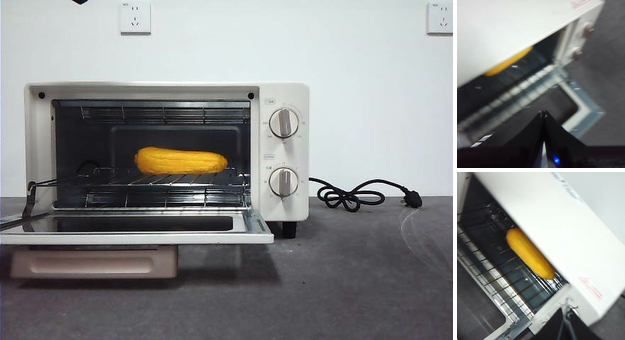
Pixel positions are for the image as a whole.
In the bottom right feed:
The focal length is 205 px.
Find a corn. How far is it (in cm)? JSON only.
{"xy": [529, 253], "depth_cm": 40.8}
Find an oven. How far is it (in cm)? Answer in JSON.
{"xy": [566, 224], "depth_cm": 37.3}
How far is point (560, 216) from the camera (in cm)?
37.6
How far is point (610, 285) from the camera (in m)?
0.344
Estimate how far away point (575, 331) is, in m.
0.096
